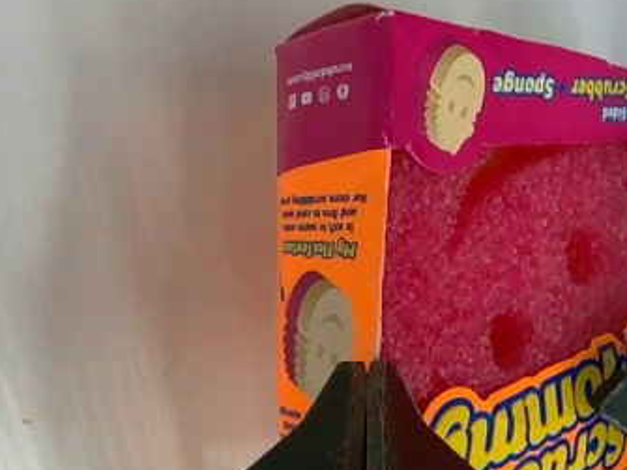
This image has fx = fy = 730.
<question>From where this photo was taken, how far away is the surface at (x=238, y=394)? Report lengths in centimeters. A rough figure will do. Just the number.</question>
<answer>24</answer>
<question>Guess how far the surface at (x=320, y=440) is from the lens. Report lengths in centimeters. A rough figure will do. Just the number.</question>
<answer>10</answer>
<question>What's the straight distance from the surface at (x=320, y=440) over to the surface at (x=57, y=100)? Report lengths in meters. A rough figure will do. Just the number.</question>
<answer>0.14</answer>
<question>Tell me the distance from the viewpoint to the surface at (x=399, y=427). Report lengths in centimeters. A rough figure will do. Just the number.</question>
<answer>10</answer>
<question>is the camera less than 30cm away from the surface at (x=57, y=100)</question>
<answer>Yep</answer>
